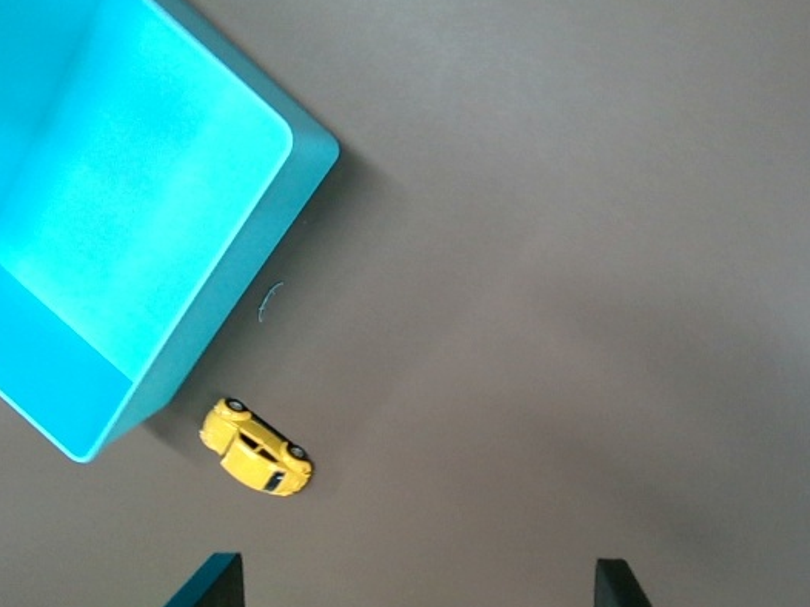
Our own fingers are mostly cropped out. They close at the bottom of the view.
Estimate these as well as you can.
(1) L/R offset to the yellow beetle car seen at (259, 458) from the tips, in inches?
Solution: Left by 6.3 in
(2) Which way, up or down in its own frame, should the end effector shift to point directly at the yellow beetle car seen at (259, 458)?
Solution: Down
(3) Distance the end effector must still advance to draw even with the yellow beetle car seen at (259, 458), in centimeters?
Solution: 34.5 cm
